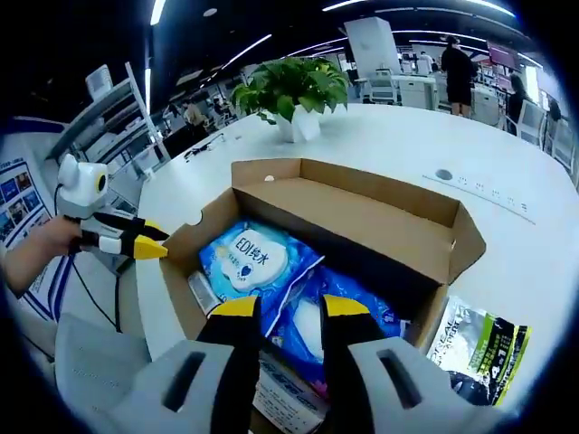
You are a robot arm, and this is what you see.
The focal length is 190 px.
1. What's the range from the camera to the surface at (182, 312)? (in cm) Return JSON.
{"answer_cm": 15}
2. Estimate depth: the surface at (288, 355). (in cm) Return JSON.
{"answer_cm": 12}
3. What's the z-distance of the surface at (152, 260) from the camera? (in cm) Return JSON.
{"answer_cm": 36}
4. Need to know how much deeper the surface at (398, 160) is than the surface at (250, 210). (in cm) Return JSON.
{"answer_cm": 9}
5. camera to the surface at (147, 136) distance pls
(in cm) Return JSON.
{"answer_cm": 205}
